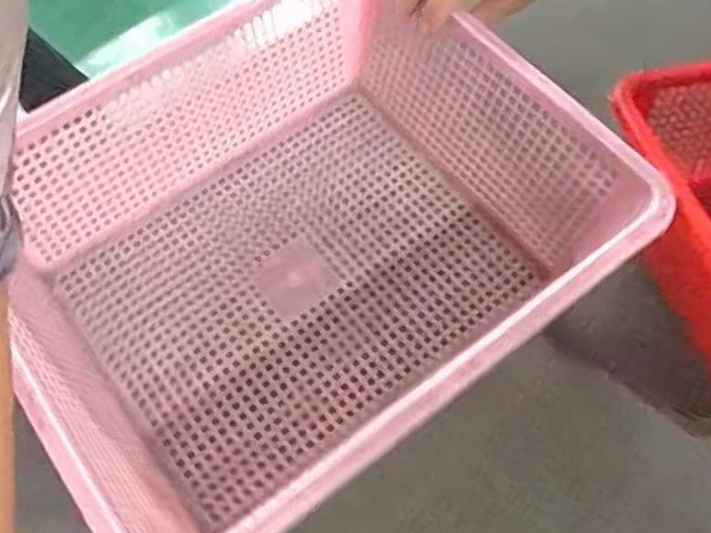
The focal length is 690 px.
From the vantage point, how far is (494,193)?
1.810 ft

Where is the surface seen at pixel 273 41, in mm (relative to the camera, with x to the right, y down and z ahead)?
(-65, -175, 527)

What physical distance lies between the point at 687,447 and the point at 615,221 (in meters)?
0.163

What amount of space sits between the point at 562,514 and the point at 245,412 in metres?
0.224

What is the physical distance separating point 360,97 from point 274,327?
22.9 cm

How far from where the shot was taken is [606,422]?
0.503m

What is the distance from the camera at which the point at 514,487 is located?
0.485 meters

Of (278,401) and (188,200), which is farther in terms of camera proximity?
(188,200)

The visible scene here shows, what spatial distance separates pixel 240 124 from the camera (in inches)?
22.12

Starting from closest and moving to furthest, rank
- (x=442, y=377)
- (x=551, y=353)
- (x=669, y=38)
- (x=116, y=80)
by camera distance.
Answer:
1. (x=442, y=377)
2. (x=116, y=80)
3. (x=551, y=353)
4. (x=669, y=38)

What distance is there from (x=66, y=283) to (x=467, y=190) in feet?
1.079

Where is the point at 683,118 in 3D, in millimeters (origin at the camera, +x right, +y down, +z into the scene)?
(245, -112, 541)

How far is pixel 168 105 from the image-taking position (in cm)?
50.2

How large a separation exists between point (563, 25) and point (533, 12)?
4.0 centimetres

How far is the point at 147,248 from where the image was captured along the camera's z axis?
1.766 feet

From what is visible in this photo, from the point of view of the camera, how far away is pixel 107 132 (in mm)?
483

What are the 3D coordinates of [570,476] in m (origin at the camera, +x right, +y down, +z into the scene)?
(0.145, 0.143, 0.490)

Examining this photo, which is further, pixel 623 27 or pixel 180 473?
pixel 623 27

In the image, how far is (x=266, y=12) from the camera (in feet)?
1.648

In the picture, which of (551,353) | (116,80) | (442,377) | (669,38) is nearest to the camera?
(442,377)

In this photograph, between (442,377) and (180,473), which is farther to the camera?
(180,473)

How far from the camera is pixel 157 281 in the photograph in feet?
1.732

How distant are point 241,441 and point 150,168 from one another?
8.76 inches
